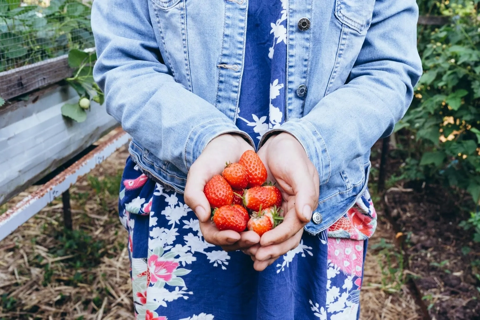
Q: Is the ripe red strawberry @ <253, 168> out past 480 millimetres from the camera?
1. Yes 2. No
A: 1. Yes
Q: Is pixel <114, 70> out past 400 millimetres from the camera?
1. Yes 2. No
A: 1. Yes
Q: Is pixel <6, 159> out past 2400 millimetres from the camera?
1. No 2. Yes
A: 1. No
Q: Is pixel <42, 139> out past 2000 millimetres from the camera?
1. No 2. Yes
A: 1. No
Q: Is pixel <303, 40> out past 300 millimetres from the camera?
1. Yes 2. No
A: 1. Yes
